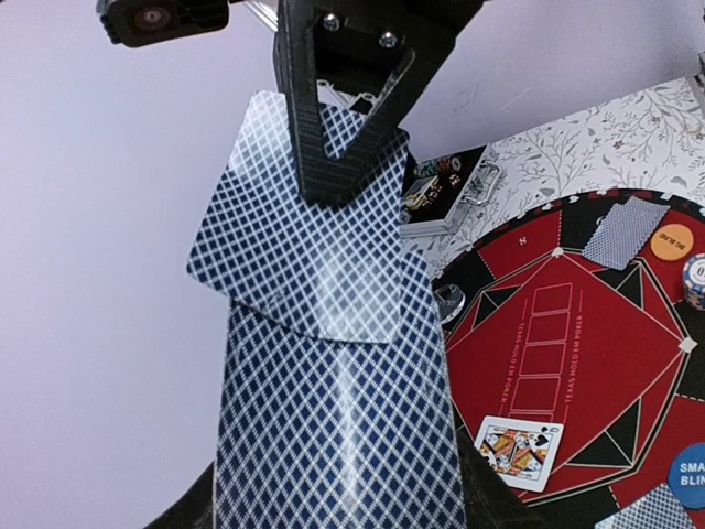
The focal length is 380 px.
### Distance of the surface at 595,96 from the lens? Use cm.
55.0 centimeters.

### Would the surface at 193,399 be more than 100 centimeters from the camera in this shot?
No.

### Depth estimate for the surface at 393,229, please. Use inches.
4.4 inches.

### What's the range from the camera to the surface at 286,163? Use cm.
12.0 centimeters.

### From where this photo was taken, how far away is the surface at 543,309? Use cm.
36.5 centimeters.

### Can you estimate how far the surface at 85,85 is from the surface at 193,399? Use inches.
23.5 inches.

